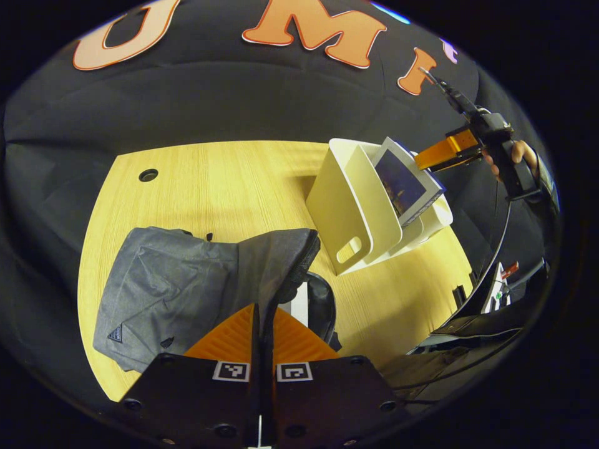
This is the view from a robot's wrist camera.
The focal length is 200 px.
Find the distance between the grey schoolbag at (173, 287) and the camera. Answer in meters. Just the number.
0.253
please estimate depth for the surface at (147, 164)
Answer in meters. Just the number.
0.457
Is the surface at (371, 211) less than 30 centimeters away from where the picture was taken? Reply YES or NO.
NO.
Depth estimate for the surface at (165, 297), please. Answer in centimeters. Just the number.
23.8
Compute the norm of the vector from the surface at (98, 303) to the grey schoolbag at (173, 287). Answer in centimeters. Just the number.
20.9
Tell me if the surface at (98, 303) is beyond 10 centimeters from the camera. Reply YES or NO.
YES.
